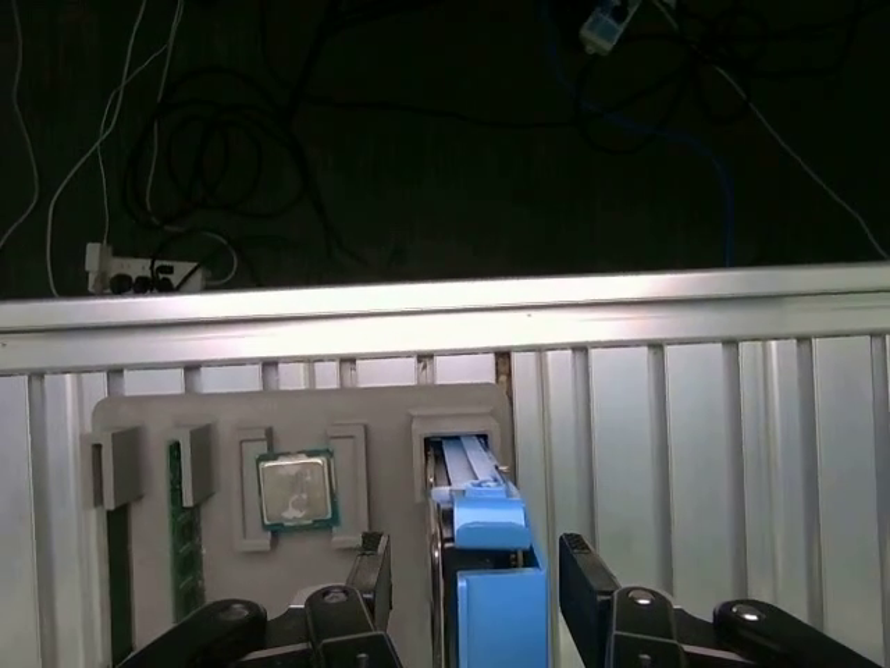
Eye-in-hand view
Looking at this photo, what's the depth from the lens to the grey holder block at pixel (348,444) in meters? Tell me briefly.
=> Looks like 0.266 metres.
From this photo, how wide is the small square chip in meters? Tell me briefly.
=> Probably around 0.035 metres.
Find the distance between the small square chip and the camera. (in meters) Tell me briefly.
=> Maybe 0.262 metres.
